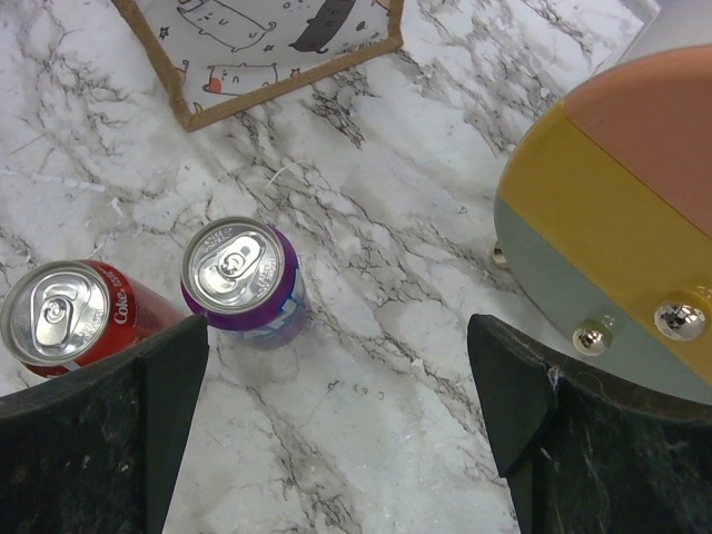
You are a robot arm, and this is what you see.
In the left-right direction, the canvas bag at [224, 56] is displaced from the claw by 9.4 centimetres to the left.
In the left-right direction, the purple aluminium beverage can at [240, 275] is displaced from the claw by 5.3 centimetres to the left.
In the left-right direction, the red Coca-Cola can at [70, 314] is displaced from the claw by 13.7 centimetres to the left.
The canvas bag at [224, 56] lies ahead of the gripper tips, along the gripper axis, by 26.7 centimetres.
